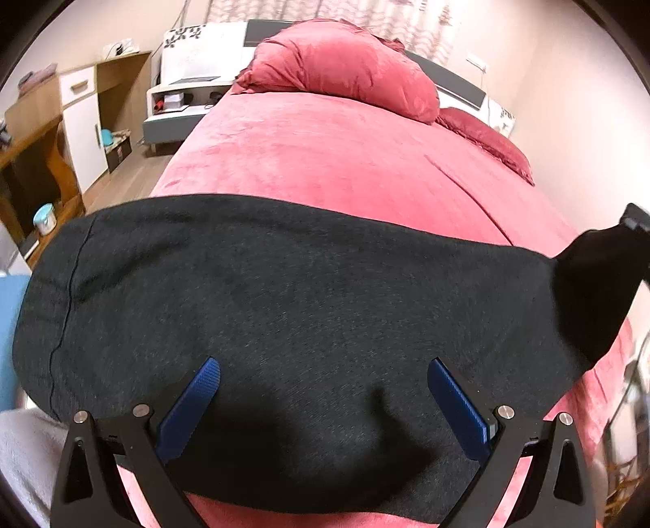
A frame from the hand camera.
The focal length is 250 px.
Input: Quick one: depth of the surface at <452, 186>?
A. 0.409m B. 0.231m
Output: A
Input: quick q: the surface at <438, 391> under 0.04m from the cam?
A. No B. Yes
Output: A
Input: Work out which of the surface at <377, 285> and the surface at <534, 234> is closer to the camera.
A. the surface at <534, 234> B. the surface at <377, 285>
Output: B
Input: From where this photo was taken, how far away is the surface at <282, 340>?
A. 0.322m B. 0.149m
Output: B
